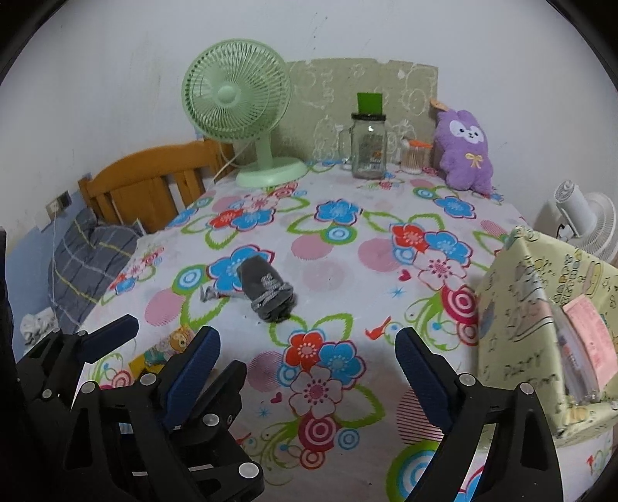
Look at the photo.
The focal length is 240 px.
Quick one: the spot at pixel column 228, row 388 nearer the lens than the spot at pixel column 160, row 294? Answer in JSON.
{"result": true}
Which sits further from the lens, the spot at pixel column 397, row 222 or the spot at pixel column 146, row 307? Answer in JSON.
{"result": "spot at pixel column 397, row 222"}
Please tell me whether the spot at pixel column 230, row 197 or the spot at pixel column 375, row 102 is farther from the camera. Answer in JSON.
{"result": "spot at pixel column 230, row 197"}
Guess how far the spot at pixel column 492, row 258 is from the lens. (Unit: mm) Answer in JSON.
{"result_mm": 252}
